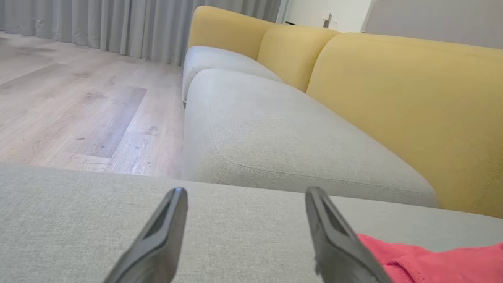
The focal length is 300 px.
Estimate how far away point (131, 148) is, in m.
1.257
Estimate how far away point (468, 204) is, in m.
0.687
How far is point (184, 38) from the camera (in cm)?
332.6
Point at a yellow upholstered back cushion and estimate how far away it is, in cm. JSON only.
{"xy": [495, 118], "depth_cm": 64.1}
